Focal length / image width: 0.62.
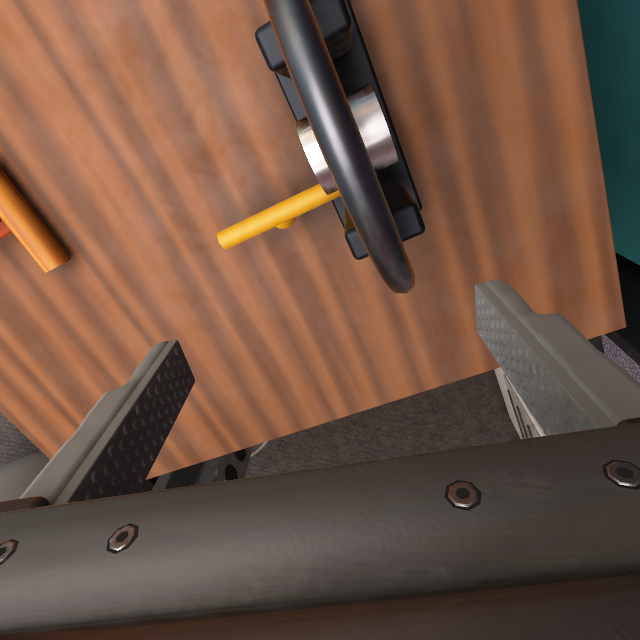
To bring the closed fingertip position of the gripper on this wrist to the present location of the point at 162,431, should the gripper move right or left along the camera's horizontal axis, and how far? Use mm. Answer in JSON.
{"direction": "left", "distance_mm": 53}

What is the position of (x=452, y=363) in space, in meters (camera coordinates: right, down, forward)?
(0.142, 0.046, 0.433)

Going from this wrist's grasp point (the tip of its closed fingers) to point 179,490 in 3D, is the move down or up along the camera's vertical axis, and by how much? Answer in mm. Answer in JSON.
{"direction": "down", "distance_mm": 22}

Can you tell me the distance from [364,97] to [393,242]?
89mm

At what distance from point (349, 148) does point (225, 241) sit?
0.688ft

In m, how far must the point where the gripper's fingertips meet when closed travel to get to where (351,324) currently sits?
0.267

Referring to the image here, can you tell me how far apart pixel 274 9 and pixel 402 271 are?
0.115m

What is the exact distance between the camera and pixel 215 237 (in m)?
0.383

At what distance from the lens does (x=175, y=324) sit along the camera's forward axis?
0.430m

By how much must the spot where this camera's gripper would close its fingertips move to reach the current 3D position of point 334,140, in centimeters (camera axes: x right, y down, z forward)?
(0.3, -7.1, -0.5)

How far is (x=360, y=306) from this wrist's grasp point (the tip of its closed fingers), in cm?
25.9

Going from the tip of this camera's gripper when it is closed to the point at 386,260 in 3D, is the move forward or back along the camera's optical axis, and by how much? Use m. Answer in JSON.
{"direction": "forward", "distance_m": 0.027}

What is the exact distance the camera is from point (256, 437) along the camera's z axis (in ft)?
1.642

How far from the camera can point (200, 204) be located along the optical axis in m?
0.369

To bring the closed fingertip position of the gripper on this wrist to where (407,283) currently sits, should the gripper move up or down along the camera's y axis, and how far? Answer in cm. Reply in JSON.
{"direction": "up", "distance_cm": 2.4}

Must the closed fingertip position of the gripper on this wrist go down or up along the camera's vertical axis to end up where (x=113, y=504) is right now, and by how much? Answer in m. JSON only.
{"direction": "down", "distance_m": 0.025}

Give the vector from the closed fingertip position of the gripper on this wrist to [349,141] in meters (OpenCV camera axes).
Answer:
(0.009, -0.071, -0.005)

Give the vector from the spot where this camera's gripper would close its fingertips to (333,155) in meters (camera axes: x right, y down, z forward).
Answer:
(0.003, -0.067, -0.002)

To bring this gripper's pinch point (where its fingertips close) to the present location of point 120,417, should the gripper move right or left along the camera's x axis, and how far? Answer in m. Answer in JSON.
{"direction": "left", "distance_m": 0.059}

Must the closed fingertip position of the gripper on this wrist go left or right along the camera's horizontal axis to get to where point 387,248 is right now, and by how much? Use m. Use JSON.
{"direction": "right", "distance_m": 0.027}
